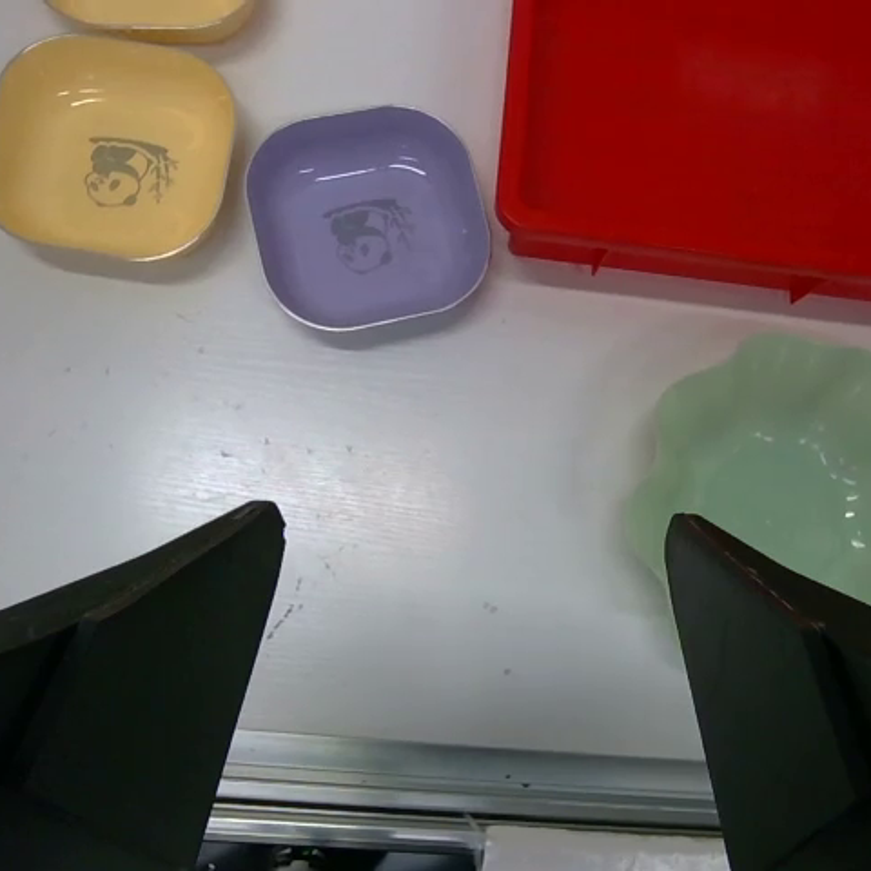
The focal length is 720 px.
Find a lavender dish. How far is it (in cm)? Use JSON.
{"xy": [372, 231], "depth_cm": 47.4}
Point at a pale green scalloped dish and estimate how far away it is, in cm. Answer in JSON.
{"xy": [799, 443], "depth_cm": 48.7}
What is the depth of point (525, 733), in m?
0.435
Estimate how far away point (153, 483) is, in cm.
43.2
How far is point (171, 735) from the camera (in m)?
0.103
